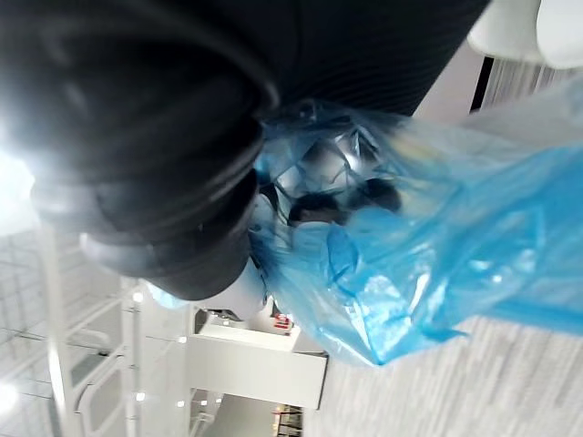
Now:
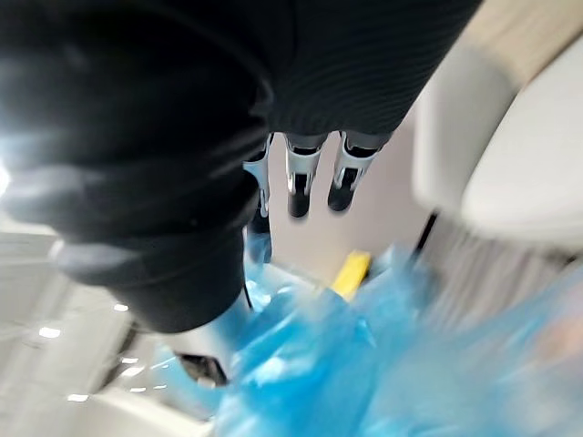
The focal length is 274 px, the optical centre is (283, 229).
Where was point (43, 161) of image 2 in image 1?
moved
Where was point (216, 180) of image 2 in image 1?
on the gripper
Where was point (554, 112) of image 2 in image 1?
out of view
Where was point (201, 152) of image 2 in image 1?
on the gripper
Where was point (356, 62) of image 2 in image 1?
on the gripper
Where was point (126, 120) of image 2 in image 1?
on the gripper
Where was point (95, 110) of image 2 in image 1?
on the gripper
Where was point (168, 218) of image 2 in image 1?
on the gripper
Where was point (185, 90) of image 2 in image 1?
on the gripper
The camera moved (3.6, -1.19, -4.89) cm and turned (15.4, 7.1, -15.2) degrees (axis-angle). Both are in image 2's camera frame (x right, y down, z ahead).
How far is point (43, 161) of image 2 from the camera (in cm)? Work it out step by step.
In image 1: it moved, so can't triangulate
Estimated depth ≈ 4.2 cm
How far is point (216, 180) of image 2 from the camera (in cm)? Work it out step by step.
In image 1: it moves with the camera, so can't triangulate
Estimated depth ≈ 5.4 cm
